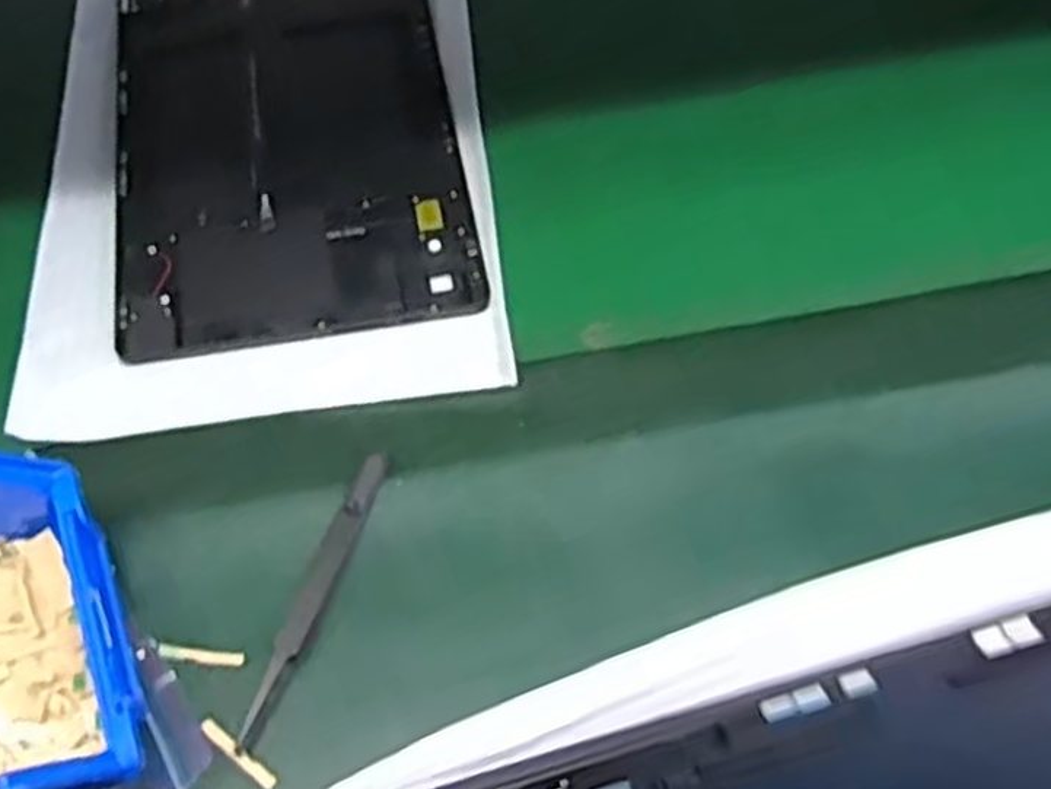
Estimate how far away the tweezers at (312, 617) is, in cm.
37.9
